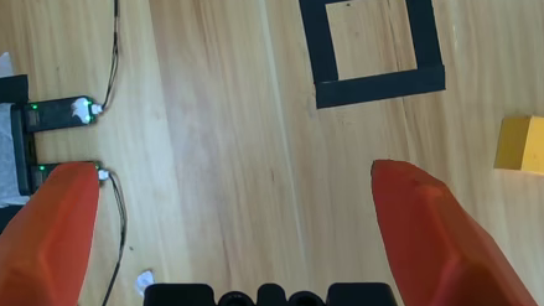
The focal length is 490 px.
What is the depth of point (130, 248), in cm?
39.4
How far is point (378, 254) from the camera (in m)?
0.39
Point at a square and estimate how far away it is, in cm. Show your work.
Position in the image: (319, 43)
Endpoints: (308, 47), (435, 25)
Apparent span = sqrt((435 - 308)^2 + (47 - 25)^2) = 129 px
Real span ≈ 10.1 cm
Distance = focal length * real span / apparent span = 490 * 10.1 / 129 = 38.4 cm
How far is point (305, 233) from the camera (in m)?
0.39
